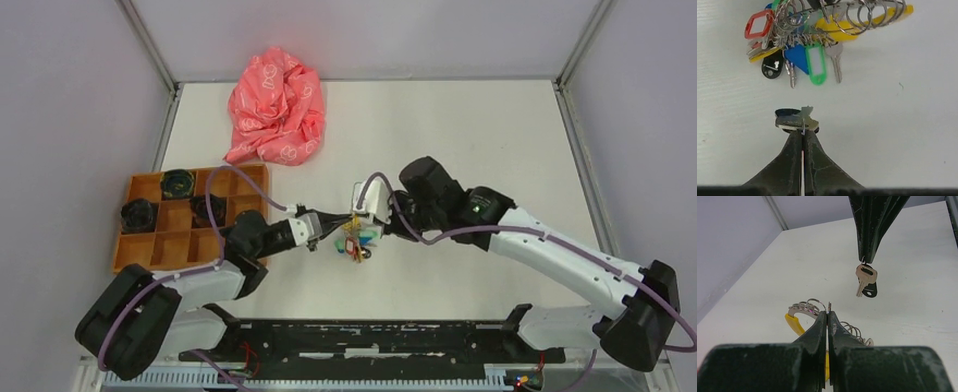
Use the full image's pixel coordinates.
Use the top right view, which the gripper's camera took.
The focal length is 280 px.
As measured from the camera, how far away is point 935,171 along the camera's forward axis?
0.379 m

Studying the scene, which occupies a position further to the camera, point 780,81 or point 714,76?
point 780,81

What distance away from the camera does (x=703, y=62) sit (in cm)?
28.0

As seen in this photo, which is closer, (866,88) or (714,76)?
(714,76)

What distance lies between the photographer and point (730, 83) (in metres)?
0.290

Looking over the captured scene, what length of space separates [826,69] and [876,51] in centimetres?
6.5

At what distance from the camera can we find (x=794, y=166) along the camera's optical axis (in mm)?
94

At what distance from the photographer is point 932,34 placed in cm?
35.8

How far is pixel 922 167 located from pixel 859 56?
171 mm

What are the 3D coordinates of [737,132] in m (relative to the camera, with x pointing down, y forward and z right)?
(0.038, 0.297, -0.098)

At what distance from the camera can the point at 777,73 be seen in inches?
11.83

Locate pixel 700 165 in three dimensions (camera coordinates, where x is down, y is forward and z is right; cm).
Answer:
(7.2, 28.8, -13.8)

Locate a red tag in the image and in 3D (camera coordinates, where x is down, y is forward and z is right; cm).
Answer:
(758,24), at (-7.6, 28.5, -7.2)

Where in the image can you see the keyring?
(864, 10)

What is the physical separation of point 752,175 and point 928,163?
22.9 centimetres

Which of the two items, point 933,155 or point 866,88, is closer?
point 866,88

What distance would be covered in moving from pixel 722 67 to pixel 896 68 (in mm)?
204

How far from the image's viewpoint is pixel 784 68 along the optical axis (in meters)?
0.306

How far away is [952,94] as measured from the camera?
375 mm
